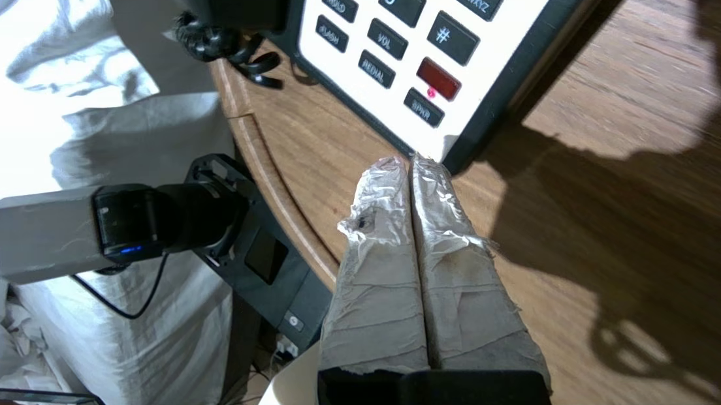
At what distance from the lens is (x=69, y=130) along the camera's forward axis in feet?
1.78

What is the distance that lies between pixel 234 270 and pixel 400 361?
51.7 cm

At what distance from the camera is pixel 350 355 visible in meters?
0.07

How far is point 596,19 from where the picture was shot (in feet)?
0.38

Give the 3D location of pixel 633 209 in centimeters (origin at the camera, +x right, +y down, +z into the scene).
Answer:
(8.8, 0.2, 13.2)

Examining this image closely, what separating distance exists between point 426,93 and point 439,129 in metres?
0.01

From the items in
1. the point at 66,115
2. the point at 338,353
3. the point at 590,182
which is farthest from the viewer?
the point at 66,115

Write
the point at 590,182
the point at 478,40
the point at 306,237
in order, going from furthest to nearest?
the point at 306,237
the point at 590,182
the point at 478,40

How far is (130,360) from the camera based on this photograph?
95.2 cm

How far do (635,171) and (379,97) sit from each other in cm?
8.4

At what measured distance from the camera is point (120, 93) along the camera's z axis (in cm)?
50.0

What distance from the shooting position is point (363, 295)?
0.278ft

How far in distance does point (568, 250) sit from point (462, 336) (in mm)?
93

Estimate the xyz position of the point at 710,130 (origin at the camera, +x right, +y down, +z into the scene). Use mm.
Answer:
(96, -20, 111)

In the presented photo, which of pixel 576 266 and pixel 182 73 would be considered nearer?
pixel 576 266

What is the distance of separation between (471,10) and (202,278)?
974mm

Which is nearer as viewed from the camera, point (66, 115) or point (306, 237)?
point (306, 237)

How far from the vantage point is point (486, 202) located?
16.5 centimetres

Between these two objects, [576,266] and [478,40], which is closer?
[478,40]

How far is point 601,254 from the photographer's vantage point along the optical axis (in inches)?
5.74

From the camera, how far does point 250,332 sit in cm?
130.0

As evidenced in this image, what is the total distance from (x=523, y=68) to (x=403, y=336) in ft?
0.24

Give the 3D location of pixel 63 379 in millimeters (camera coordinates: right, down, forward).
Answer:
(-979, 583, 1396)
